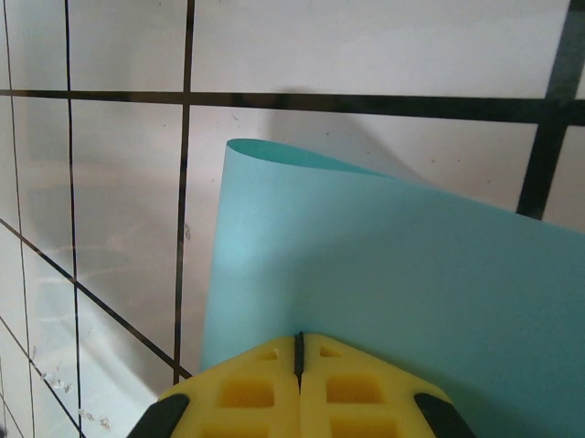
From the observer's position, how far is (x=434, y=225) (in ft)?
0.228

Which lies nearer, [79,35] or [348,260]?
[348,260]

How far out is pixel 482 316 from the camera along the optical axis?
6.6 centimetres

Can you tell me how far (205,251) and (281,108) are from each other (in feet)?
0.177

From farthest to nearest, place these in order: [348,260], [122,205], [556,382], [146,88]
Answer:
[122,205], [146,88], [348,260], [556,382]

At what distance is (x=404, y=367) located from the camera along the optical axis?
0.077m

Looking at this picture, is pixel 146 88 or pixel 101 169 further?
pixel 101 169

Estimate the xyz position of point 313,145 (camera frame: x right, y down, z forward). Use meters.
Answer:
(0.005, -0.019, 0.087)

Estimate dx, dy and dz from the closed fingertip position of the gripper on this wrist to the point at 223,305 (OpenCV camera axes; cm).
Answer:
(-2.4, -0.9, 2.0)

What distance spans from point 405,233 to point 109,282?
0.149 meters

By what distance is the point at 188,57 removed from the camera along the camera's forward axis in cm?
11.4

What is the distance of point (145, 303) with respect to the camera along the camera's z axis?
0.492 ft

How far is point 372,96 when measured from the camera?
0.076 m

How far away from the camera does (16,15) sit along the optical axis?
0.696 feet

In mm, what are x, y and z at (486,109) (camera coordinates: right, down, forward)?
(34, -20, 63)

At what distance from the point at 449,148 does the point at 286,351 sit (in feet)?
0.177

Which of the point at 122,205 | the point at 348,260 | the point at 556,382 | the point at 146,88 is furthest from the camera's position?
the point at 122,205

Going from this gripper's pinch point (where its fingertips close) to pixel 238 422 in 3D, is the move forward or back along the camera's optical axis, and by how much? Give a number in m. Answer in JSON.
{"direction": "back", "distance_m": 0.035}

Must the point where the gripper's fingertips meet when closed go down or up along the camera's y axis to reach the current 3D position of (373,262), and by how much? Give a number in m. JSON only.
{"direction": "up", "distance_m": 0.026}

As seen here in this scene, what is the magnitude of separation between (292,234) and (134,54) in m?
0.099

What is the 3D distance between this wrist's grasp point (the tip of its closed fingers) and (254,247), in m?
0.031

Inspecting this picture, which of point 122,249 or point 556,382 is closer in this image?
point 556,382

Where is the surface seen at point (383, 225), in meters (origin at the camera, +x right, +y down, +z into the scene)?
(0.019, 0.001, 0.076)

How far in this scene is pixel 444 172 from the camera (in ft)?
0.224

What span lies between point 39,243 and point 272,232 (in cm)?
21.2

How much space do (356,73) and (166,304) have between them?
0.108 m

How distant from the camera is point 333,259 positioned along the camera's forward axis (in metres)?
0.084
